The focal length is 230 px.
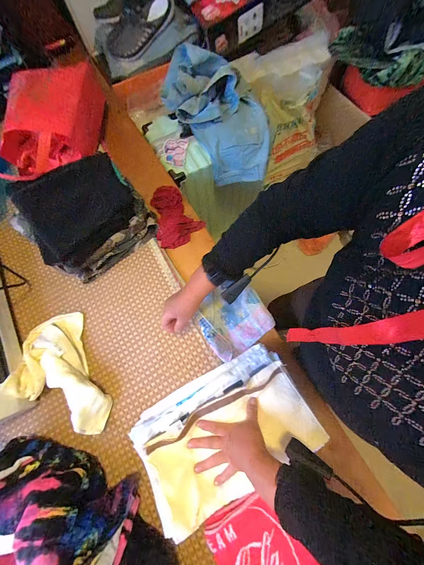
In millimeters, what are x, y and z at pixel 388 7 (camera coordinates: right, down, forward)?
(685, -1071, 864)

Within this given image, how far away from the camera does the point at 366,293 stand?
22.2cm

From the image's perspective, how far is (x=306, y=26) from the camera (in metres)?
1.200

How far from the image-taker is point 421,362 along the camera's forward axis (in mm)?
184

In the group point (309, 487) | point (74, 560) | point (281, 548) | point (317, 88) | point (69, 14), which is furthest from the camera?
point (317, 88)

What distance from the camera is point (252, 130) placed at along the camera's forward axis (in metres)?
0.743

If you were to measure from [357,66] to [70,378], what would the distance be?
1.500 metres

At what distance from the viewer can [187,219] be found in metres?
0.648

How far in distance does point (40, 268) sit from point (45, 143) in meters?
0.330

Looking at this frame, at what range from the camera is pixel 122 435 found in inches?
20.87

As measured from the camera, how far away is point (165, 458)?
42.7 centimetres

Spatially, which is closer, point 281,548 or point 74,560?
point 74,560

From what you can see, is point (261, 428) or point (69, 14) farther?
point (69, 14)

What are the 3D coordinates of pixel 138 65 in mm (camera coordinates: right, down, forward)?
(-286, -840, 868)

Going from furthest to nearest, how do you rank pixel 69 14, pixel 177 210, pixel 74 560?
pixel 69 14
pixel 177 210
pixel 74 560

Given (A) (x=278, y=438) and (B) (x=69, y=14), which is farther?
(B) (x=69, y=14)

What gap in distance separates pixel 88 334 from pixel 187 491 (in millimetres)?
411

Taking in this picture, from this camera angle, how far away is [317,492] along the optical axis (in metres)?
0.313

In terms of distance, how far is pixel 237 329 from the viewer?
575 mm

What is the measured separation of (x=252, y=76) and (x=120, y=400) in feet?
4.044

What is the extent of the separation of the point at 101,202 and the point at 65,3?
84.5 centimetres

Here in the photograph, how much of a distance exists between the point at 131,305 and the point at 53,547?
428 mm

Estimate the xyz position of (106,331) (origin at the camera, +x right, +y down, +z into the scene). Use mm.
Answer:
(-274, 128, 589)
